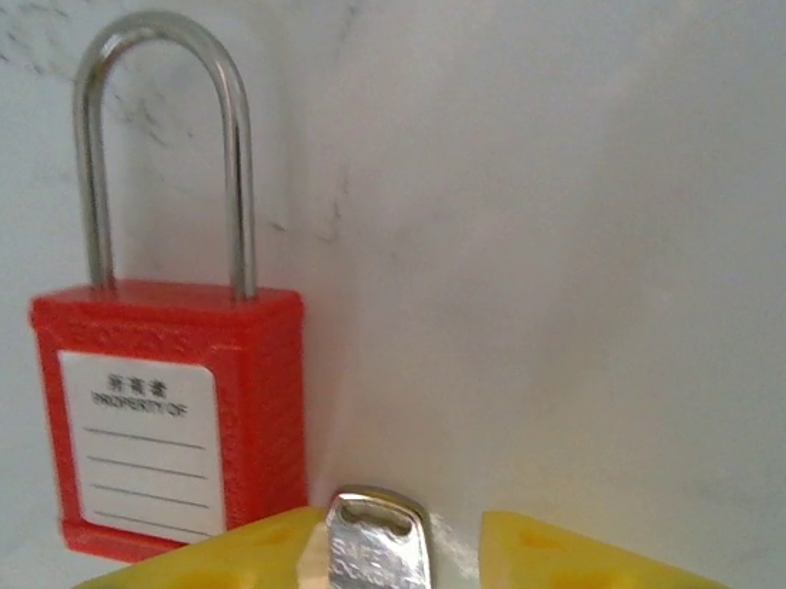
Which way do you tap the silver key @ column 380, row 551, right or left in this view, to close the gap between it and the red padlock @ column 167, row 414?
left
If this image were a map with north pointing up, which of the red padlock @ column 167, row 414 or the silver key @ column 380, row 551 would lie further north?
the red padlock
Splitting the photo down the middle, which half would be safe to throw away if the red padlock @ column 167, row 414 is needed, left or right?
right
